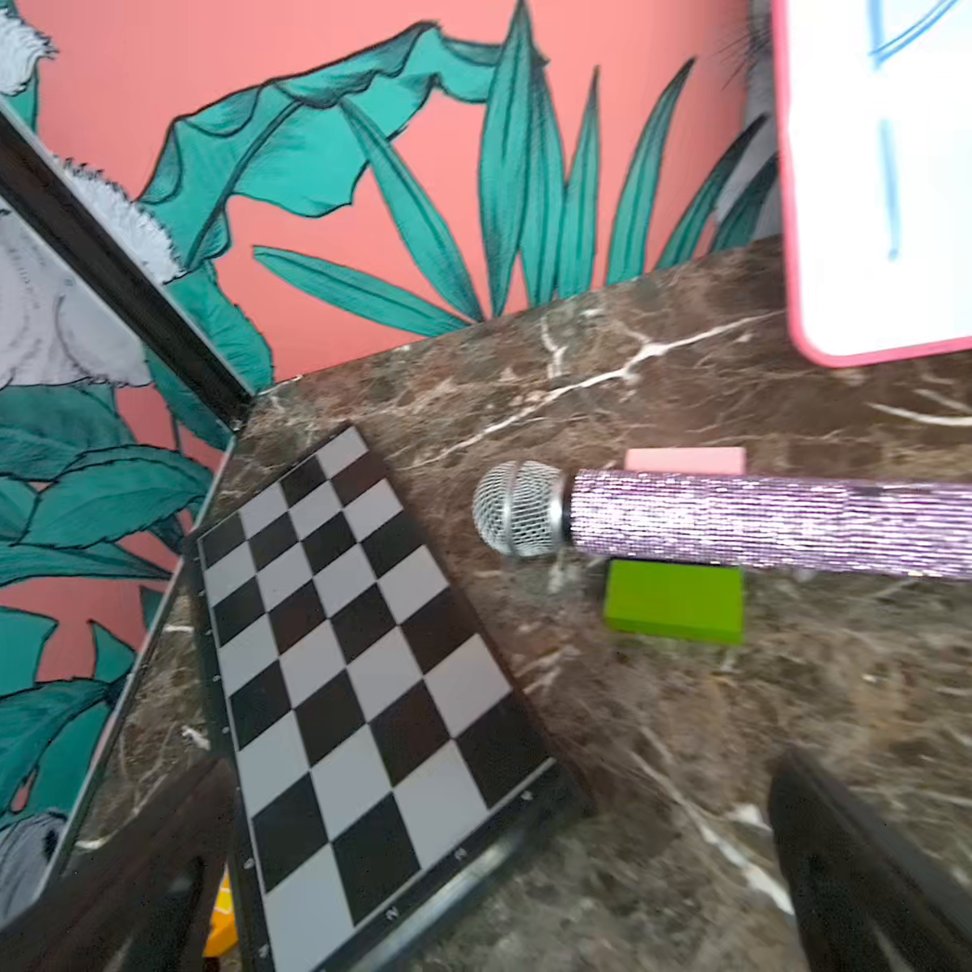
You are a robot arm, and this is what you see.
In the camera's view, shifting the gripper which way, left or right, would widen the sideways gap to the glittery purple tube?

left

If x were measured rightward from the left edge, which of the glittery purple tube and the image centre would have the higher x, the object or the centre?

the object

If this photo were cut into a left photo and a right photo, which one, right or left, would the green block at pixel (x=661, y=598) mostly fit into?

right

